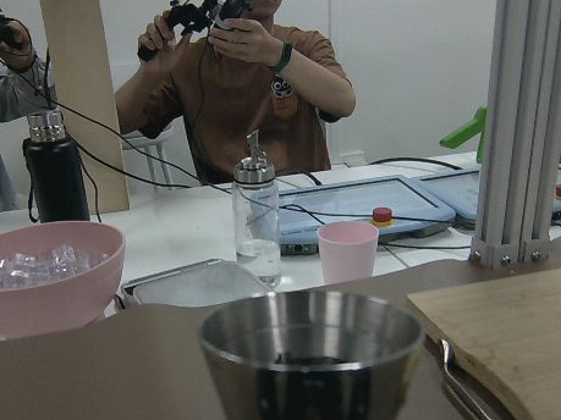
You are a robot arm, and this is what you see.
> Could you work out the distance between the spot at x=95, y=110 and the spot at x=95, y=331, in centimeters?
63.8 cm
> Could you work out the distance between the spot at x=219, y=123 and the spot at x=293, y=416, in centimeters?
136.0 cm
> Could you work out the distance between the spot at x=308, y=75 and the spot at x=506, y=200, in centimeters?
82.0 cm
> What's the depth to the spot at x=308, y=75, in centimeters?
127.7 cm
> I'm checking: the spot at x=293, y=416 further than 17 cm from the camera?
no
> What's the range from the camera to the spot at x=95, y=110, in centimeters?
101.2 cm
